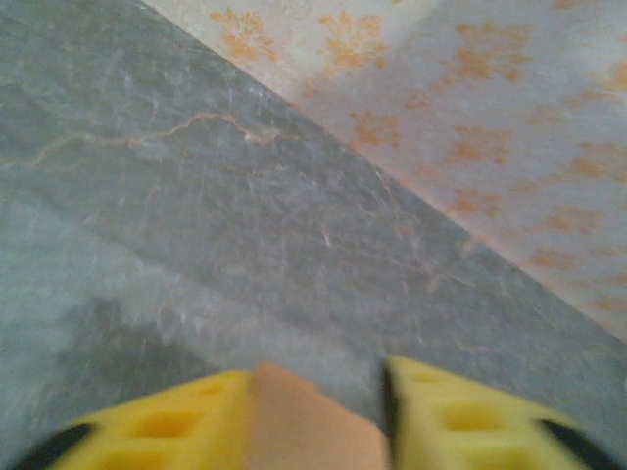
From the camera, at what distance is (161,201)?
0.295 metres

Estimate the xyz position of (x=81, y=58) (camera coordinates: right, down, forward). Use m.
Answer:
(-0.170, -0.134, 0.287)

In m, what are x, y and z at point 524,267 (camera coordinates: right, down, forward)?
(0.276, 0.041, 0.489)

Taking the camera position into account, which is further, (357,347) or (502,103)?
(357,347)

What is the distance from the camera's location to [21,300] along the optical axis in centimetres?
24.4

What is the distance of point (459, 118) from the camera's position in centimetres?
31.7

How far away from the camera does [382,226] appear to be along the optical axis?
1.296 feet

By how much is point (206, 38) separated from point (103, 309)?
0.237 m

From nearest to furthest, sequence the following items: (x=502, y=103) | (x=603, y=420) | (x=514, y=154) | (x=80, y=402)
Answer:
1. (x=80, y=402)
2. (x=502, y=103)
3. (x=514, y=154)
4. (x=603, y=420)

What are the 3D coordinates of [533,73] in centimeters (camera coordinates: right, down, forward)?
(15.4, -11.1, 26.1)

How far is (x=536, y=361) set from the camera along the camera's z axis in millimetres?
474

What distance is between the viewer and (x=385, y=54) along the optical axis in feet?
0.937

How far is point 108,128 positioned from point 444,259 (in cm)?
35.0

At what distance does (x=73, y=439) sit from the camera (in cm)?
6.0

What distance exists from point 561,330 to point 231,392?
56.6 centimetres

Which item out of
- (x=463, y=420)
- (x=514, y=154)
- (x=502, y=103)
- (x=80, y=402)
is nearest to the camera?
(x=463, y=420)

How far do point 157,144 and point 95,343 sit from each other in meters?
0.153

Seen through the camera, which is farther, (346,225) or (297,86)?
(346,225)

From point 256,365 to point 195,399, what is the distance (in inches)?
9.74

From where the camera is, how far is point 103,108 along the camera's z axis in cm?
28.7

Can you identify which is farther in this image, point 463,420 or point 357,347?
point 357,347

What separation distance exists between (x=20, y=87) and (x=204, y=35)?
14.4 centimetres

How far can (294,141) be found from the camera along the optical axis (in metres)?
0.363
